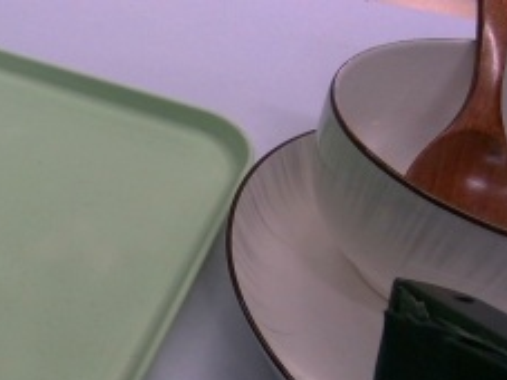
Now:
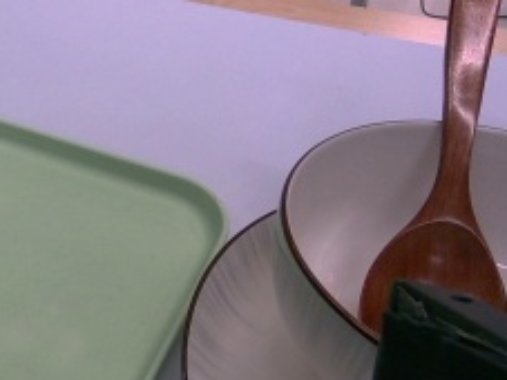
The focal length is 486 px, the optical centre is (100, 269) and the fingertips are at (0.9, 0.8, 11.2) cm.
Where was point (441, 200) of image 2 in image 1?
[476, 109]
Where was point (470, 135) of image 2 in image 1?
[504, 50]
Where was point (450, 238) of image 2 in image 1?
[479, 146]
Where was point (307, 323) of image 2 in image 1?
[360, 205]
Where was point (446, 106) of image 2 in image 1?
[479, 25]
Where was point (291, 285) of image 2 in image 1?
[345, 173]
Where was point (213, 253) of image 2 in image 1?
[242, 175]
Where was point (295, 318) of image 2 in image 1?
[345, 205]
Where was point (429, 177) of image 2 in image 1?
[464, 90]
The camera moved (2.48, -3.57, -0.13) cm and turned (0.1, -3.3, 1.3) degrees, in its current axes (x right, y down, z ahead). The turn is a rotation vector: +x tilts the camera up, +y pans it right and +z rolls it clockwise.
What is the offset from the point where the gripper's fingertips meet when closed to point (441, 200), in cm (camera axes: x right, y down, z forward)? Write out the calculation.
In image 1: (476, 109)
Lens distortion: small
Without the rotation = (476, 109) rotated by (-0.1, 3.3, -1.3) degrees = (519, 93)
Shift in y = 93 − 200 = -107 px
Pixels from centre = 93 − 269 = -176 px
Depth = (focal length × move down − pixels from centre × move ahead) ÷ shift = (486 × (-3.57) − (-176) × (-0.13)) ÷ (-107) = (-1735.02 − 22.88) ÷ (-107) = -1757.9 ÷ (-107) = 16.4 cm
Right of the camera = (x − centre x) × depth ÷ focal length = (441 − 100) × 16.4 ÷ 486 = 11.5 cm
Down from the camera = (y − centre y) × depth ÷ focal length = (200 − 269) × 16.4 ÷ 486 = -2.3 cm
From the fingertips = (right, down, depth) − fingertips = (11.5, -2.3, 16.4) − (0.9, 0.8, 11.2) = (10.6, -3.1, 5.2) cm
Between the fingers? no
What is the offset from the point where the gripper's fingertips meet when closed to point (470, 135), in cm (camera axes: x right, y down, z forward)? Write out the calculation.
In image 1: (504, 50)
Lens distortion: small
Without the rotation = (504, 50) rotated by (-0.1, 3.3, -1.3) degrees = (548, 30)
Shift in y = 30 − 135 = -105 px
Pixels from centre = 30 − 269 = -239 px
Depth = (focal length × move down − pixels from centre × move ahead) ÷ shift = (486 × (-3.57) − (-239) × (-0.13)) ÷ (-105) = (-1735.02 − 31.07) ÷ (-105) = -1766.09 ÷ (-105) = 16.8 cm
Right of the camera = (x − centre x) × depth ÷ focal length = (470 − 100) × 16.8 ÷ 486 = 12.8 cm
Down from the camera = (y − centre y) × depth ÷ focal length = (135 − 269) × 16.8 ÷ 486 = -4.6 cm
From the fingertips = (right, down, depth) − fingertips = (12.8, -4.6, 16.8) − (0.9, 0.8, 11.2) = (11.9, -5.4, 5.6) cm
Between the fingers? no
